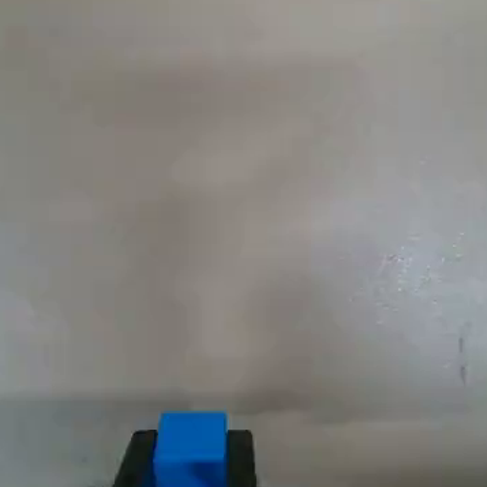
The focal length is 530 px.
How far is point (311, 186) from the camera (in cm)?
16.5
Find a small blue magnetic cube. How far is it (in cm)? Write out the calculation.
Position in the image: (191, 437)
Edges: (154, 462), (225, 463)
Size in pixels = √((225 - 154)² + (463 - 462)²) = 71 px
True size ≈ 1.7 cm
Distance from the camera = focal length × true size / size in pixels = 530 × 1.7 / 71 = 12.7 cm
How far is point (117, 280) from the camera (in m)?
0.179
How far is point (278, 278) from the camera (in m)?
0.177
